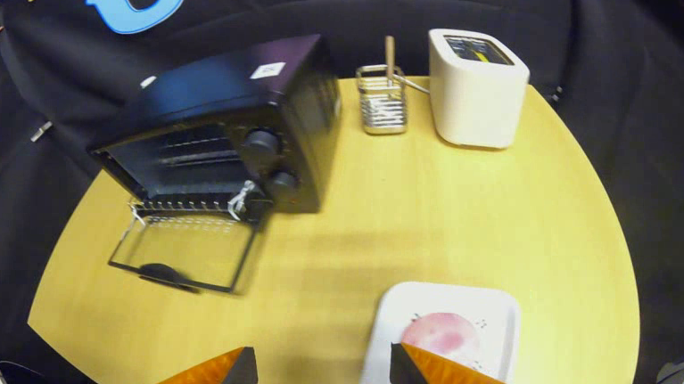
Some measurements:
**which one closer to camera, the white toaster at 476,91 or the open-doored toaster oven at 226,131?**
The open-doored toaster oven

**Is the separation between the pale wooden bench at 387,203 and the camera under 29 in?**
Yep

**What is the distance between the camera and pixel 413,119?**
Roughly 19.9 in

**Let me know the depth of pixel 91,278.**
Roughly 15.0 in

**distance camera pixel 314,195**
Roughly 14.2 in

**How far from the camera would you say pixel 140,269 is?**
Roughly 13.2 in

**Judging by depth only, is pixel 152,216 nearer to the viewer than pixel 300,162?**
Nope

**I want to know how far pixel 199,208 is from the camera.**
Roughly 14.7 in

